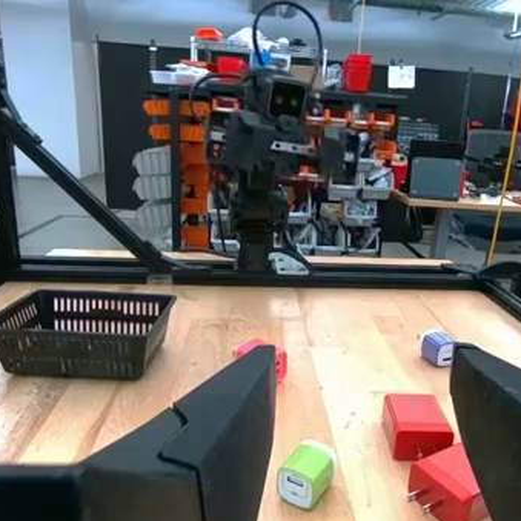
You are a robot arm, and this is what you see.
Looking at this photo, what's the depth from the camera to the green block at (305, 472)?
32.6 centimeters
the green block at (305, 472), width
3.6 centimeters
